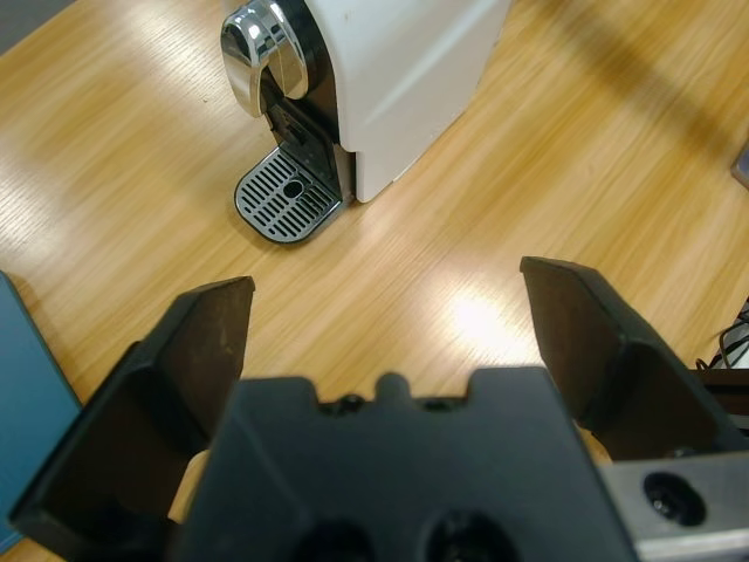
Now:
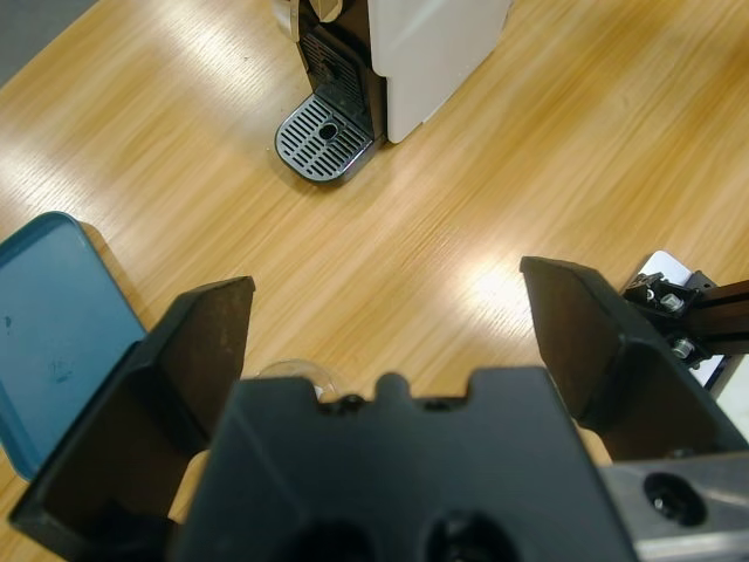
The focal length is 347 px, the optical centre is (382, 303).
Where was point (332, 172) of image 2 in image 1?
[297, 233]
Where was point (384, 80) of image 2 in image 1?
[353, 154]
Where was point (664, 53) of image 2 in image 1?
[629, 120]
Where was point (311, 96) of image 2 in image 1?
[276, 150]
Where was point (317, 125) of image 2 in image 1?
[282, 182]
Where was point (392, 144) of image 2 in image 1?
[361, 203]
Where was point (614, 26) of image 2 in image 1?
[583, 91]
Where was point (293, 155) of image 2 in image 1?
[254, 212]
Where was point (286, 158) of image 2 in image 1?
[246, 216]
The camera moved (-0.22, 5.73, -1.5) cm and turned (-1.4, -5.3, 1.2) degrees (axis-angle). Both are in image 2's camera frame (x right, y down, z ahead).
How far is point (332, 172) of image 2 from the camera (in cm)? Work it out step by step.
Match in image 1: (297, 233)
Lens distortion: small
With the camera's turn undone = (297, 233) rotated by (1.4, 5.3, -1.2) degrees = (329, 227)
Parallax in y = 227 − 172 = 55 px
Pixels from centre = 227 − 303 = -76 px
Depth = (focal length × move down − pixels from centre × move ahead) / parallax = (347 × 5.73 − (-76) × (-1.5)) / 55 = (1988.31 − 114) / 55 = 1874.31 / 55 = 34.1 cm
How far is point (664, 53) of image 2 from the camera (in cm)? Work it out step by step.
Match in image 1: (629, 120)
Lens distortion: too large to triangulate
Depth by eye ≈ 39.1 cm
